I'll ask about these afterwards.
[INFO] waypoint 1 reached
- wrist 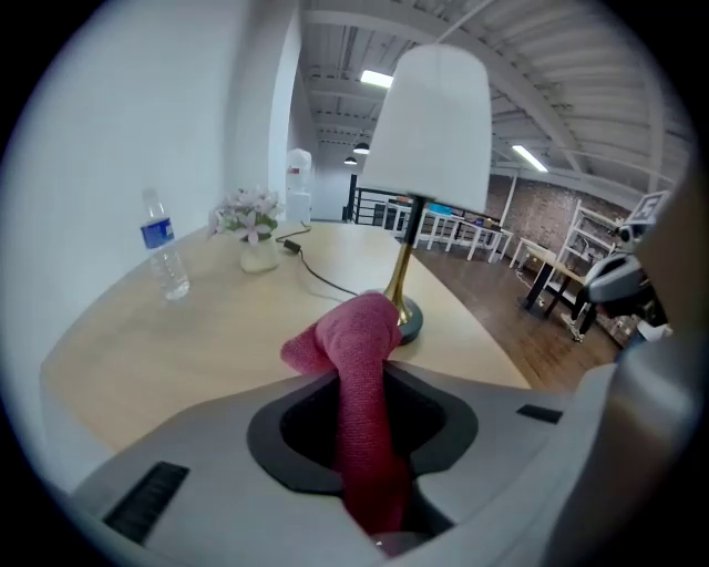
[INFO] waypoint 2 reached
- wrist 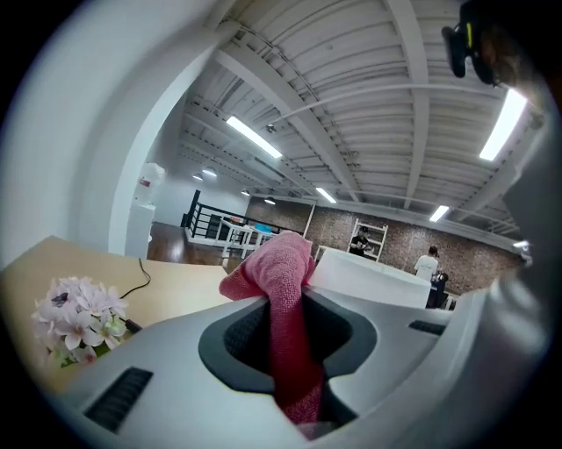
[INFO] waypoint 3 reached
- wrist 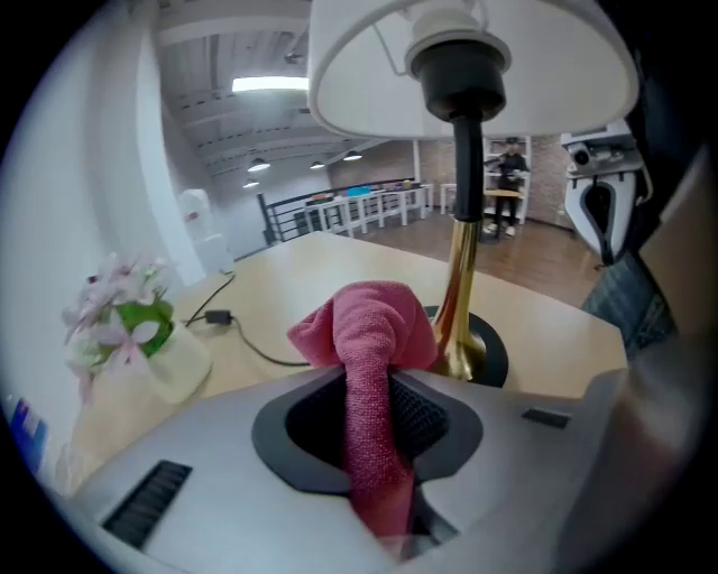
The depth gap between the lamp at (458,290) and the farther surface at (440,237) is two thousand five hundred fourteen millimetres.
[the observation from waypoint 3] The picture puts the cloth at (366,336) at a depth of one hundred one millimetres.
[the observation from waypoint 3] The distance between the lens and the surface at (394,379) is eighty-four millimetres.
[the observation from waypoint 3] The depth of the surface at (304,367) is one hundred eighty-five millimetres.
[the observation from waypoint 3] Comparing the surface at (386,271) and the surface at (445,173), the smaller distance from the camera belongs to the surface at (386,271).
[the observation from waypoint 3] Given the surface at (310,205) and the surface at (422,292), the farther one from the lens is the surface at (310,205).
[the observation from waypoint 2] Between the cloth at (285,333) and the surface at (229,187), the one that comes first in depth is the cloth at (285,333).
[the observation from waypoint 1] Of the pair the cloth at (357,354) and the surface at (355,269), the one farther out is the surface at (355,269).
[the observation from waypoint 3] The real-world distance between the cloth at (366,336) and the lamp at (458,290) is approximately seventy-one millimetres.
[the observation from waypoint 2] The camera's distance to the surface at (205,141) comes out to three thousand eight hundred sixty-four millimetres.
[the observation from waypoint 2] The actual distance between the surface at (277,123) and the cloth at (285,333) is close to three thousand eighty-nine millimetres.
